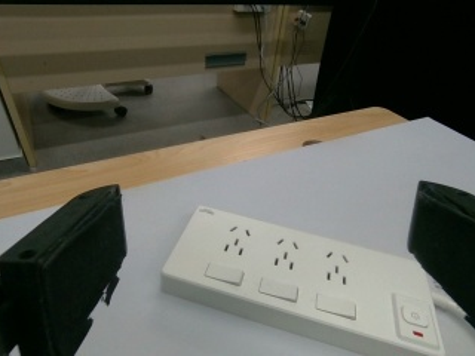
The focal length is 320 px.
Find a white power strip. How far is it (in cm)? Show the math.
Location: (328, 289)
Opposite edges: (172, 251), (435, 319)
Size in pixels = sqrt((435 - 172)**2 + (319 - 251)**2) = 272 px
True size ~ 21.1 cm
Depth = focal length * true size / size in pixels = 320 * 21.1 / 272 = 24.8 cm
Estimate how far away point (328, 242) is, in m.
0.293
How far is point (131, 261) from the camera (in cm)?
28.8
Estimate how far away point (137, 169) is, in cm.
42.8
